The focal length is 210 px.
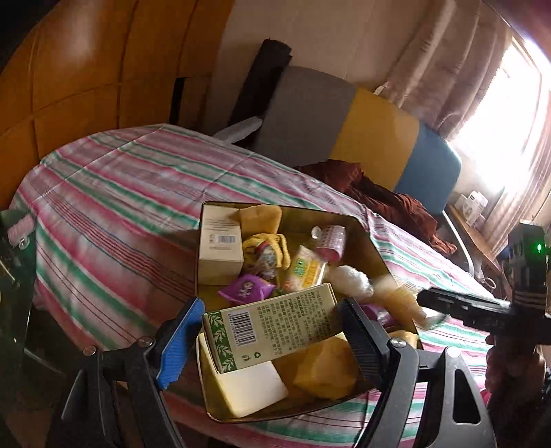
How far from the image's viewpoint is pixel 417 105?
799 millimetres

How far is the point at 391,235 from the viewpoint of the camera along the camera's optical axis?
1.558ft

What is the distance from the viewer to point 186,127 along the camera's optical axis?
3.592 ft

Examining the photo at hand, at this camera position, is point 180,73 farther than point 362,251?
Yes

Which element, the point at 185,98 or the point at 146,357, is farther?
the point at 185,98

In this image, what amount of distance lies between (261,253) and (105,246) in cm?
23.1

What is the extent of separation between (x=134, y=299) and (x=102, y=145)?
51.1 cm

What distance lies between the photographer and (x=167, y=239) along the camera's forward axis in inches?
11.32

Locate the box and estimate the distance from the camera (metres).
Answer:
(270, 331), 0.098 metres

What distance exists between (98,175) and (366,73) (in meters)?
1.33

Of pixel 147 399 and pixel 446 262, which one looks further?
pixel 446 262

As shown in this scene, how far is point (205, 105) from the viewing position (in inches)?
45.42

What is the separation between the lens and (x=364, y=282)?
0.918 feet

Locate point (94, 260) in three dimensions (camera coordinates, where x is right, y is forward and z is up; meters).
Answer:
(-0.246, 0.219, -0.029)

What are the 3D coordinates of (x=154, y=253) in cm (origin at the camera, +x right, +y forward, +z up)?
(-16.1, 26.3, -1.9)

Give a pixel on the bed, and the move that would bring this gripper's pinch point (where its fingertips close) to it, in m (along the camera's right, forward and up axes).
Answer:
(114, 192), offset (-0.297, 0.186, 0.125)

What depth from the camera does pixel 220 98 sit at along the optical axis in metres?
1.13

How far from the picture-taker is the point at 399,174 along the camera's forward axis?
2.937 ft

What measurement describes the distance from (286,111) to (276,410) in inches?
42.67
